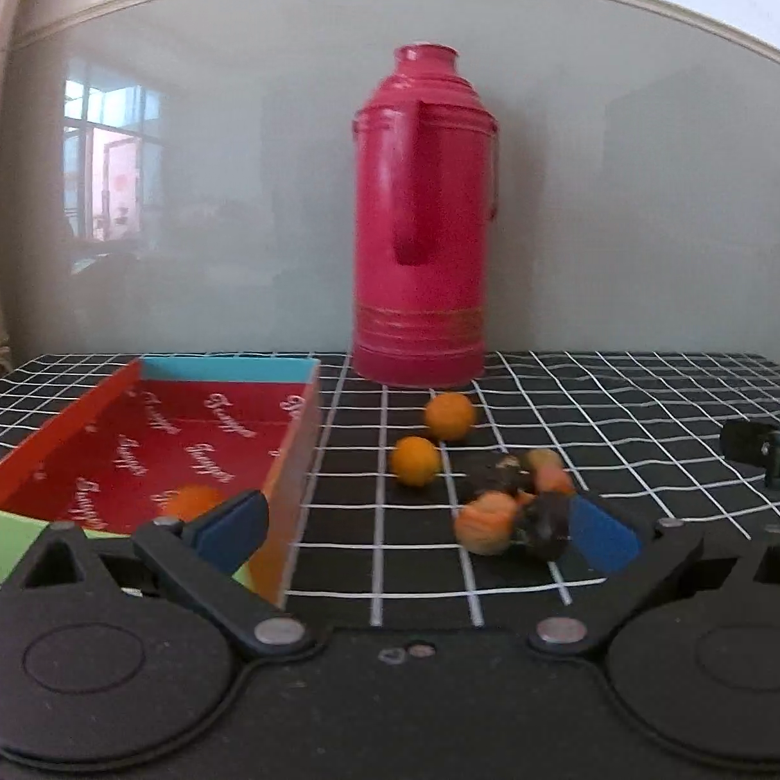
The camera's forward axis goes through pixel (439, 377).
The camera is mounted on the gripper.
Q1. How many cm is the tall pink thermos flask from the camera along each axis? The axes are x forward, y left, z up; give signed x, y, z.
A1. 39.7, -0.2, 22.7

